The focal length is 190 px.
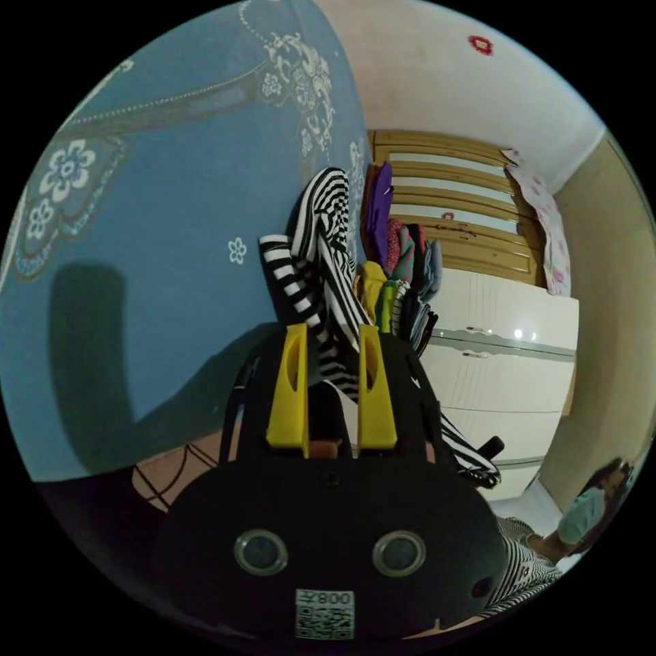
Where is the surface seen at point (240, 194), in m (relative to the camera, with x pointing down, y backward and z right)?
(-0.126, -0.146, -0.082)

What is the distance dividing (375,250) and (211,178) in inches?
27.18

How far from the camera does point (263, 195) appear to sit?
174mm

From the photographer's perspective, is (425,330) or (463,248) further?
(463,248)

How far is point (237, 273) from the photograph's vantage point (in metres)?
0.167

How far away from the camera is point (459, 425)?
130.4cm

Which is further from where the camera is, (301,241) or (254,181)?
(301,241)

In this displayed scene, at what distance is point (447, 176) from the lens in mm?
1400

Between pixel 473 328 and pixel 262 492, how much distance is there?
1.711 meters

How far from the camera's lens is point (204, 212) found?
0.385 ft

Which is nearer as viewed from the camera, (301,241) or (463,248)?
(301,241)

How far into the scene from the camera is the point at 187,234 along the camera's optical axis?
4.30 inches

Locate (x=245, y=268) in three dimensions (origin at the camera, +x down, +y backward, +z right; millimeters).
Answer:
(-59, -176, -81)

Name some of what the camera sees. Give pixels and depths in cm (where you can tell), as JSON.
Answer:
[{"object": "black white striped short sleeve", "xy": [320, 253]}, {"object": "dark handle", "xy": [493, 448]}, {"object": "bed", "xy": [171, 205]}, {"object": "white cabinet", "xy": [505, 369]}, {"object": "wooden headboard", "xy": [450, 191], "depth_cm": 140.0}]

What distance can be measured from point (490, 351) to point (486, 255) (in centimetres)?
84.3

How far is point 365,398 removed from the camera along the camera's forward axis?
0.248ft

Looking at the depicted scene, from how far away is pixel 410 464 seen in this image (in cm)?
4.8

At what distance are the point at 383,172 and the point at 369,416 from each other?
90.4cm
